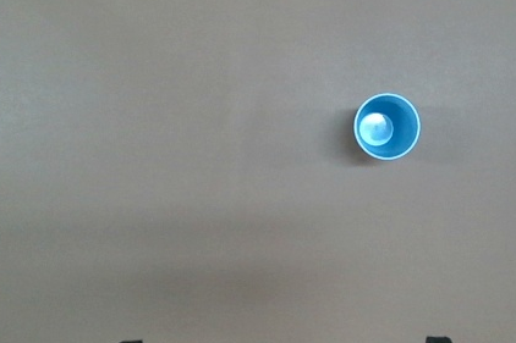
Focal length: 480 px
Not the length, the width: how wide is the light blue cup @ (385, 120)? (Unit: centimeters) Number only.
9.0
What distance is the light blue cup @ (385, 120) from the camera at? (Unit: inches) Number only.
25.8
